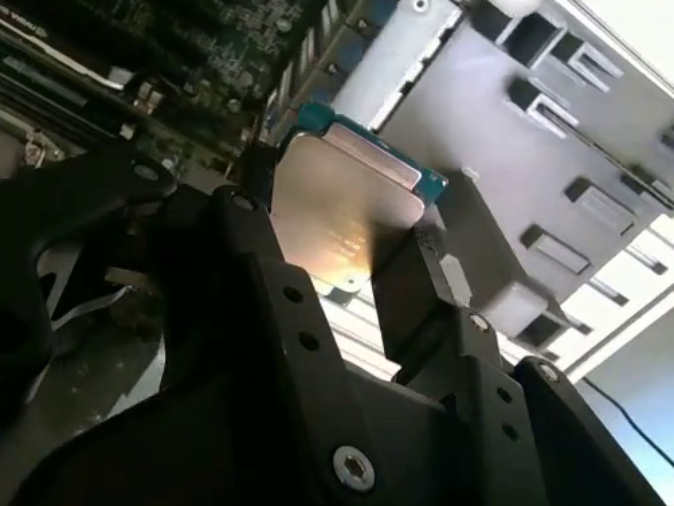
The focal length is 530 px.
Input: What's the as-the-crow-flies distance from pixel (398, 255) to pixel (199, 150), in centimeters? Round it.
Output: Close to 24 cm.
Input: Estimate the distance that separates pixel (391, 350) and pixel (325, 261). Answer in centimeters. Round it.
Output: The distance is about 3 cm.
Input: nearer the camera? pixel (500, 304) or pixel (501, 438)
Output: That's pixel (501, 438).
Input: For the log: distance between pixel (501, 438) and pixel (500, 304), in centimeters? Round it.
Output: Best guess: 19 cm.
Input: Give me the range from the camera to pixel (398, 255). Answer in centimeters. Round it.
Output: It's roughly 15 cm from the lens.
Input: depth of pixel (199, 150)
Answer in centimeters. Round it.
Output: About 35 cm from the camera.
